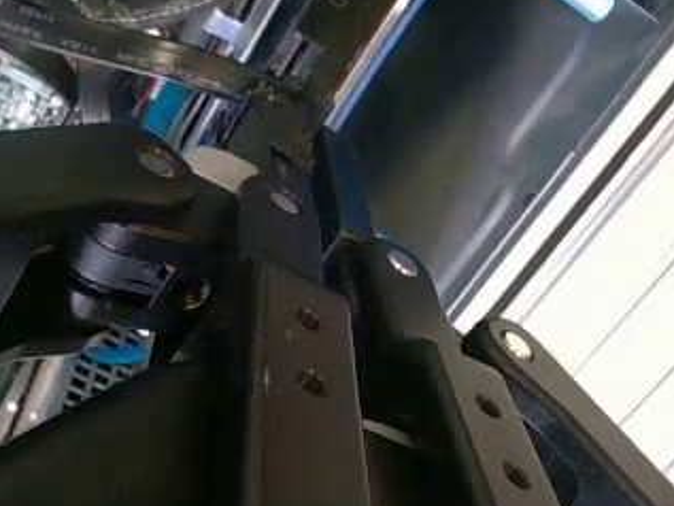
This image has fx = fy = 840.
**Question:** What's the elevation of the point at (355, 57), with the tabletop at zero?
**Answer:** 14.5 cm

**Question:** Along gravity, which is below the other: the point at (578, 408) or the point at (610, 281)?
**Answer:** The point at (610, 281)

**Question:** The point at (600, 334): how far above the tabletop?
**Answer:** 0.0 cm

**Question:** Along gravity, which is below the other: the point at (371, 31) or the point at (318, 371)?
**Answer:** The point at (371, 31)

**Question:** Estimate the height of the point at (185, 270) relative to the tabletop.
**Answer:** 22.0 cm

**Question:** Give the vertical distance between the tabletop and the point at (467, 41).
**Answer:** 6.5 cm

